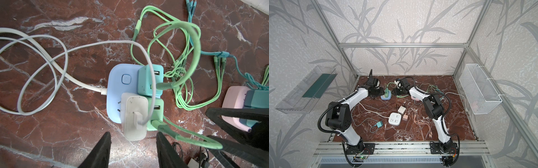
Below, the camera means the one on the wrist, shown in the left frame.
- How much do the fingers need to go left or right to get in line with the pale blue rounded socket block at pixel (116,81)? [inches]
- 1 inch to the left.
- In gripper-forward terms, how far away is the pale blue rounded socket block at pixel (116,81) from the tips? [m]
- About 0.06 metres.
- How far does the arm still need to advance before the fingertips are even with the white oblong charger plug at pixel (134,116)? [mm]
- About 16 millimetres.
